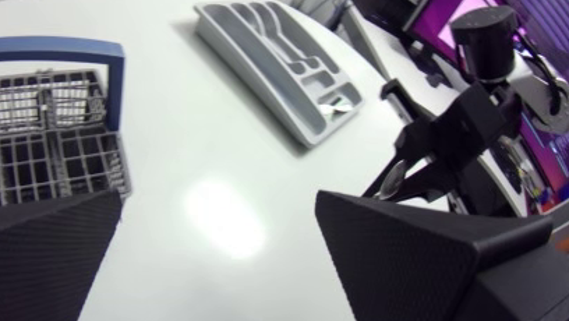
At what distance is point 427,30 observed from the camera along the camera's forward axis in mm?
1148

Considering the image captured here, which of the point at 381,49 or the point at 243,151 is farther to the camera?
the point at 381,49

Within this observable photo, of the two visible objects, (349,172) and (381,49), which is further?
(381,49)

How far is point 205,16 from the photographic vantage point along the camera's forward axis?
0.55 m

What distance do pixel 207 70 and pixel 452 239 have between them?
1.811ft

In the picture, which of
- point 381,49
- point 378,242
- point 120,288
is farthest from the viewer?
point 381,49

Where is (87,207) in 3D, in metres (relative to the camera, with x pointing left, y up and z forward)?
(0.053, -0.015, 0.074)

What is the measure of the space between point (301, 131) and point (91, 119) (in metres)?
0.35

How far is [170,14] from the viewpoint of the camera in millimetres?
588

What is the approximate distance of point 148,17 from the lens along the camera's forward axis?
544mm

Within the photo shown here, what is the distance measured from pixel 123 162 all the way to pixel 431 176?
26.2 centimetres

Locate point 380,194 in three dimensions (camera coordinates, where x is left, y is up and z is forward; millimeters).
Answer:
(-84, -31, 266)

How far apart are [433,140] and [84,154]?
302 mm

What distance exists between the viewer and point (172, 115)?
449 millimetres

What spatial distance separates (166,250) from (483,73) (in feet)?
1.23

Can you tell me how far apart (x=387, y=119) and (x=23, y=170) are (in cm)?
80.7

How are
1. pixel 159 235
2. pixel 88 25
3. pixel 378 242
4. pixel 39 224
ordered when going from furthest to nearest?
pixel 88 25 > pixel 159 235 > pixel 378 242 > pixel 39 224

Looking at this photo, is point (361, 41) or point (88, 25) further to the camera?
point (361, 41)

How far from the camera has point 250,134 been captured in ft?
1.69

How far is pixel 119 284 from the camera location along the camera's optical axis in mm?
288

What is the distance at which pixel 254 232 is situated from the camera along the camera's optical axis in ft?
1.38

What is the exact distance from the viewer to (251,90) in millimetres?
581

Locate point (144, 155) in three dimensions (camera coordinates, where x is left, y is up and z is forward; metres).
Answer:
(0.184, 0.004, 0.388)
